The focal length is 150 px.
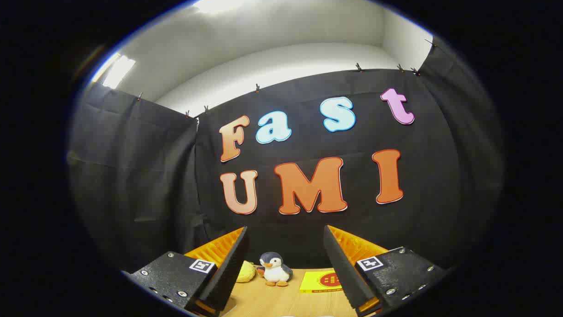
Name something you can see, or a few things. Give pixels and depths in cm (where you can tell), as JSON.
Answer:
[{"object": "wooden table", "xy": [257, 303]}, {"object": "yellow card", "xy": [321, 281]}, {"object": "toy penguin", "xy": [275, 269], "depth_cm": 49.2}]

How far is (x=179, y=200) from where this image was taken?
3.041 feet

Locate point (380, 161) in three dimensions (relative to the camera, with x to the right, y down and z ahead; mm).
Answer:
(520, 11, 677)

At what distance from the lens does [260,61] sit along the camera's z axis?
1.316 metres

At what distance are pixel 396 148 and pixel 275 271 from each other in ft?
3.073

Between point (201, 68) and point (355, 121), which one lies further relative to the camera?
point (201, 68)

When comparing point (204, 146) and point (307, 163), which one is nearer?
point (307, 163)

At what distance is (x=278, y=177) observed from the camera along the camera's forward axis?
86.4 centimetres

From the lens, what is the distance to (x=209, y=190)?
3.483 feet

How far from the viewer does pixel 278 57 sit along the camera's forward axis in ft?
4.104

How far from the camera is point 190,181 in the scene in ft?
3.490

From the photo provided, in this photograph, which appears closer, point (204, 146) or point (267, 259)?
point (267, 259)

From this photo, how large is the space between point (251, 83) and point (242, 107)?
1.146ft

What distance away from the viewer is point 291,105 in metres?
0.952

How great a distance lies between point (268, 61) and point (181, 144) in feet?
4.148

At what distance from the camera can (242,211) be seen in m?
0.916

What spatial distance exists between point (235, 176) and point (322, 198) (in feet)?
1.937

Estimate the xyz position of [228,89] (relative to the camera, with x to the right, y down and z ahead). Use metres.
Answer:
(-0.538, -0.812, 1.330)
